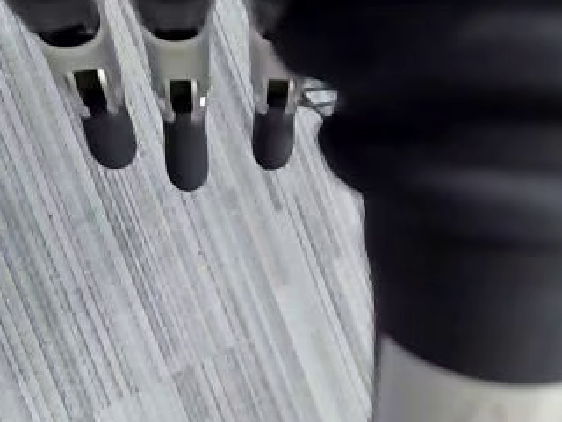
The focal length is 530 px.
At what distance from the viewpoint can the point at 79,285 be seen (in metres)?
0.599

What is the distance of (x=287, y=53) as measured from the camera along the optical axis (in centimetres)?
6.9

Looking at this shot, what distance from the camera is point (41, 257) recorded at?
58.4 cm

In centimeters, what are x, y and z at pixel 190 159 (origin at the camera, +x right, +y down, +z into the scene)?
(-3.2, -1.8, 18.5)

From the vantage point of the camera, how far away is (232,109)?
73.4 cm

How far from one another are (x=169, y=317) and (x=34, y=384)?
0.170 meters

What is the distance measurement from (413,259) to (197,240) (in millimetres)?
628

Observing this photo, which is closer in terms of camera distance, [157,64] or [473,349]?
[473,349]

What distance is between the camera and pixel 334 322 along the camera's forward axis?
0.772m

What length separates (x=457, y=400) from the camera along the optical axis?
6.7 centimetres

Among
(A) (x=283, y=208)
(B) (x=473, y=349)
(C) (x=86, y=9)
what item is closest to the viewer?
(B) (x=473, y=349)

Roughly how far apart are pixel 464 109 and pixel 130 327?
617 mm

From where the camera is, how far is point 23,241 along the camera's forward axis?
1.897 ft

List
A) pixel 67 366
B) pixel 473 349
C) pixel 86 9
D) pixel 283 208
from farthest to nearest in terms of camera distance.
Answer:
pixel 283 208
pixel 67 366
pixel 86 9
pixel 473 349

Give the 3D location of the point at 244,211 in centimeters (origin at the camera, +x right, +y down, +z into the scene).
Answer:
(-5.0, 0.2, 72.1)

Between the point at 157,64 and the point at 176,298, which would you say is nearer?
the point at 157,64

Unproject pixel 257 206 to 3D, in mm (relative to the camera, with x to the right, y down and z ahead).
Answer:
(-34, -6, 732)

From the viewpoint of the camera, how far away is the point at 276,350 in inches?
28.07

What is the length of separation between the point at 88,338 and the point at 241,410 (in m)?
0.220

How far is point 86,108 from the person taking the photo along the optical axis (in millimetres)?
144

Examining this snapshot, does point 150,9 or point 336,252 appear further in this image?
point 336,252

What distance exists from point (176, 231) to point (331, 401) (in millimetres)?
331

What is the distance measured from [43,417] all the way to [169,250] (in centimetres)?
23.9
